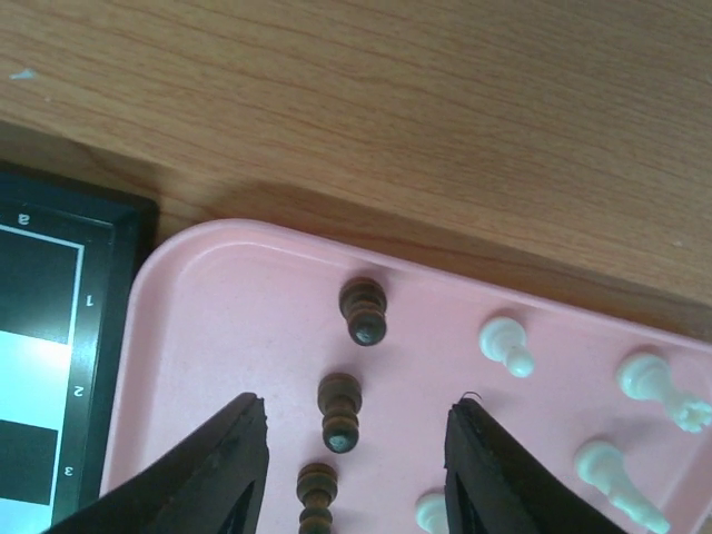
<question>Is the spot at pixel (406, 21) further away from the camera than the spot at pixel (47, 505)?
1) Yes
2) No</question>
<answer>2</answer>
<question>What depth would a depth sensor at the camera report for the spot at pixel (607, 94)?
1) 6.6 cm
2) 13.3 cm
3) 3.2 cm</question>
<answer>2</answer>
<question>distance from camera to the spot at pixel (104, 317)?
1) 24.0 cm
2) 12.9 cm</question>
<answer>2</answer>
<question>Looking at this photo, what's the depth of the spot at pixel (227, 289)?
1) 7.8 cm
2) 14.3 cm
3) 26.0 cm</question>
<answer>2</answer>
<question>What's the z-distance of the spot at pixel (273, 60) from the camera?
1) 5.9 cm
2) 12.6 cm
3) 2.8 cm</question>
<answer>2</answer>
